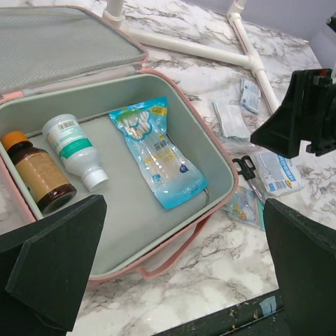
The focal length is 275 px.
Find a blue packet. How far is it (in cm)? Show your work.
Position in the image: (160, 157)
Endpoints: (136, 104), (185, 202)
Span in the image = sqrt((185 - 136)**2 + (202 - 104)**2) = 110 px
Physical span ~ 17.0 cm
Distance = focal length * physical span / span in the image = 275 * 17.0 / 110 = 42.5 cm
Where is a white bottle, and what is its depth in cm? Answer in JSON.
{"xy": [76, 151], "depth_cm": 33.4}
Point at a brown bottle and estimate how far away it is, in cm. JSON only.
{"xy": [37, 171], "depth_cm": 30.2}
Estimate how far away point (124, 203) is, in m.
0.38
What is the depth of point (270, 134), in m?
0.36
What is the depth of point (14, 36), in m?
0.38
